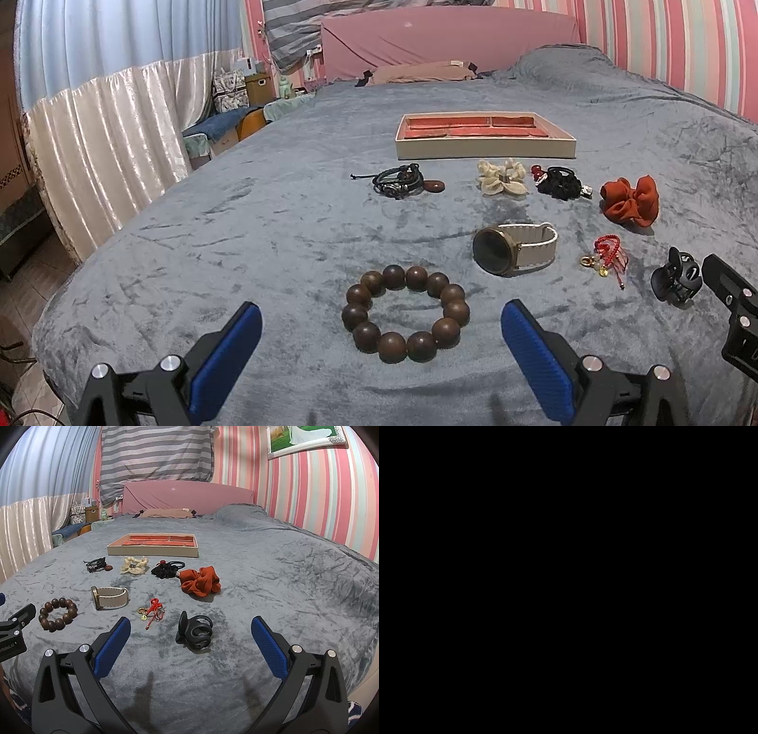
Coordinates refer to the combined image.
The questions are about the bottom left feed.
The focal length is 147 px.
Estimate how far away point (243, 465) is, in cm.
171.8
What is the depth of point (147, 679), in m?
0.13
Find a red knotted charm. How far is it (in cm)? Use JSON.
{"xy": [153, 609], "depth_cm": 23.2}
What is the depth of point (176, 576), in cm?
36.1
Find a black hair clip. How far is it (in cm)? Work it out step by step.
Position in the image: (194, 631)
Edge pixels: (177, 627), (212, 634)
Apparent size = √((212 − 177)² + (634 − 627)²) = 36 px
True size ≈ 4.5 cm
Distance from the camera = focal length × true size / apparent size = 147 × 4.5 / 36 = 18.4 cm
